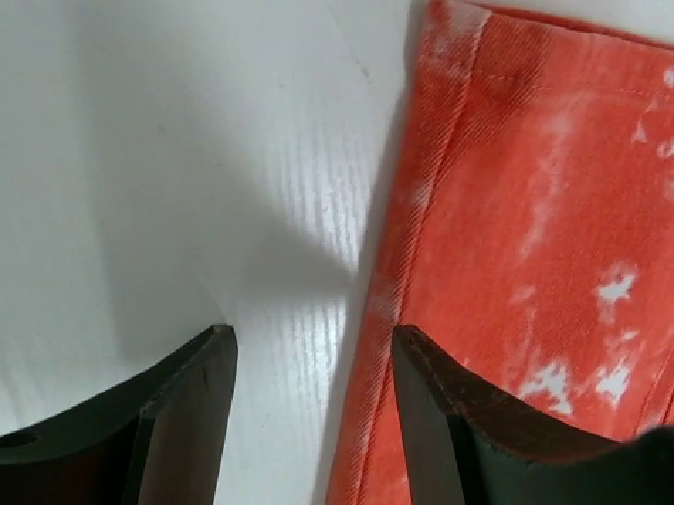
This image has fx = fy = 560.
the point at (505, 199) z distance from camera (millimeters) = 160
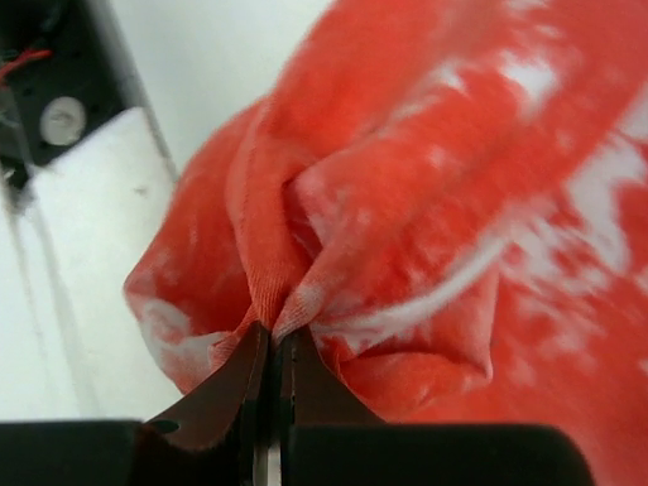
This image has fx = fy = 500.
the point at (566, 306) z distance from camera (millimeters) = 202
